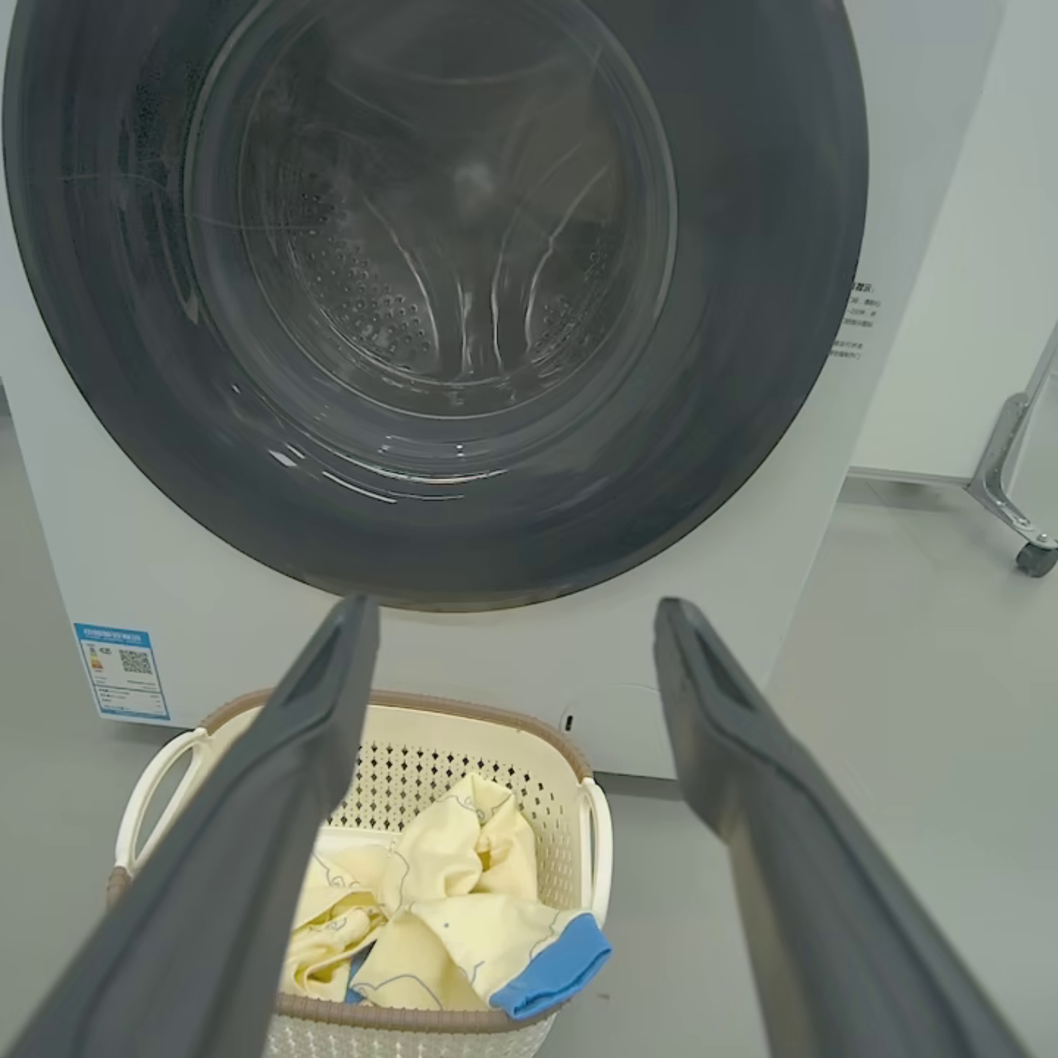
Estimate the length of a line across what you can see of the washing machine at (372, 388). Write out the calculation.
Real span: about 57.8 cm
Edge pixels: (8, 388), (872, 388)
Span in pixels = 872 - 8 = 864 px
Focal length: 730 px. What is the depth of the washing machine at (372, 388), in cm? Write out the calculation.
Distance from the camera = focal length * real span / span in pixels = 730 * 57.8 / 864 = 48.8 cm
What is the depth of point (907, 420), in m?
1.188
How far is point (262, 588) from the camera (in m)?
0.567
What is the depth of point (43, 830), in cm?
58.4
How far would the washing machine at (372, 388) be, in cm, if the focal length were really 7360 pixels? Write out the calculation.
Distance from the camera = focal length * real span / span in pixels = 7360 * 57.8 / 864 = 492.4 cm
